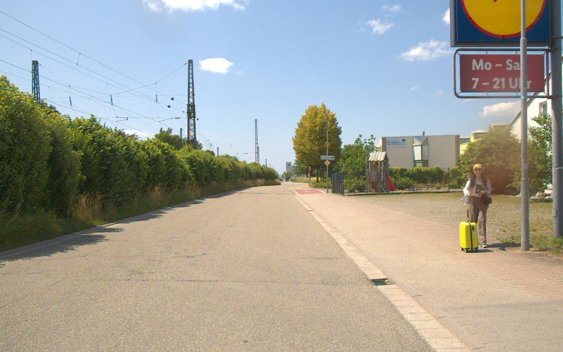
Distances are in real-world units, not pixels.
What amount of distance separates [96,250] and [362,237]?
20.5ft

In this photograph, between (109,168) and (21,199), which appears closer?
(21,199)

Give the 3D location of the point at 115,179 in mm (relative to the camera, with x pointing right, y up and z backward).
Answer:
(-6409, -120, -19533)

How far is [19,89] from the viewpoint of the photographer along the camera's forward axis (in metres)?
12.7

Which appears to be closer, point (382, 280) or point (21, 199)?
point (382, 280)

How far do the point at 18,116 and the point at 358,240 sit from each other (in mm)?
8571

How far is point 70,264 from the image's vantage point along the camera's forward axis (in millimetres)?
8686

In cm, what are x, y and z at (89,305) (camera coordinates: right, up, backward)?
(-224, -144, -593)

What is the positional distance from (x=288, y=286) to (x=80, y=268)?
3.65 meters

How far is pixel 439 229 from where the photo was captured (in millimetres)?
13091

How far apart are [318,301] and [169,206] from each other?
19.7 metres

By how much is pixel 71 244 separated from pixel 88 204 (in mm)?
5445

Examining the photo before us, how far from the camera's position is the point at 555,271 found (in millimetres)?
7353

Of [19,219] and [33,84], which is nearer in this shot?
[19,219]

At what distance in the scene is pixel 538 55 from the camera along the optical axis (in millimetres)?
9931

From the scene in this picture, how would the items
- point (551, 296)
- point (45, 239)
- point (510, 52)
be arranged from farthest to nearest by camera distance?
point (45, 239), point (510, 52), point (551, 296)

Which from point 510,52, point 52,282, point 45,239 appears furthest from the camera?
point 45,239

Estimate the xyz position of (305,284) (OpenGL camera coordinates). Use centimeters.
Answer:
(35, -147, -721)

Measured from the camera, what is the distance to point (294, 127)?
76079 mm

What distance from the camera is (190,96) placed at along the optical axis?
52.0 m

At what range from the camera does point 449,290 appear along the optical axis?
6636 millimetres

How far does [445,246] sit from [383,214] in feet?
27.1

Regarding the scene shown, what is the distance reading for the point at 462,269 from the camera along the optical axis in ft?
26.1
